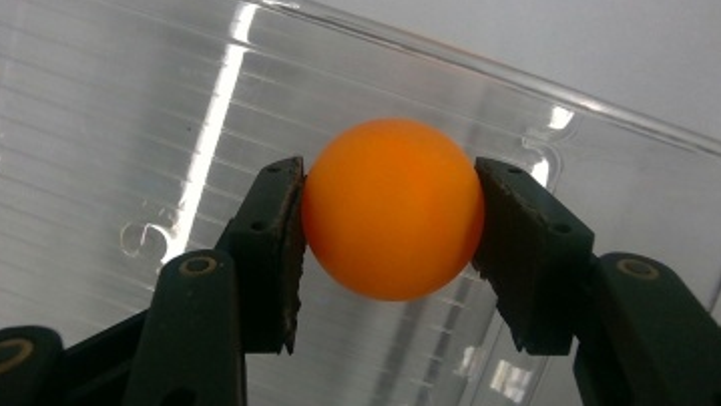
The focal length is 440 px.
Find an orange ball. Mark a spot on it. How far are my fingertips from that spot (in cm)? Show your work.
Where the fingertips would meet: pixel (388, 193), depth ~ 11.4 cm
Orange ball: pixel (394, 199), depth ~ 7.6 cm
Forward = object depth - fingertip depth = 7.6 - 11.4 = -3.8 cm
Right of the fingertips ~ -0.2 cm
Down from the fingertips ~ -0.1 cm
Straight-line distance = sqrt(forward**2 + right**2 + down**2) = sqrt((-3.8)**2 + (-0.2)**2 + (-0.1)**2) = 3.8 cm
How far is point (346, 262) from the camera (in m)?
0.078
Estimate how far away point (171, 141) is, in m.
0.158
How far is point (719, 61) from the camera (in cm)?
14.2
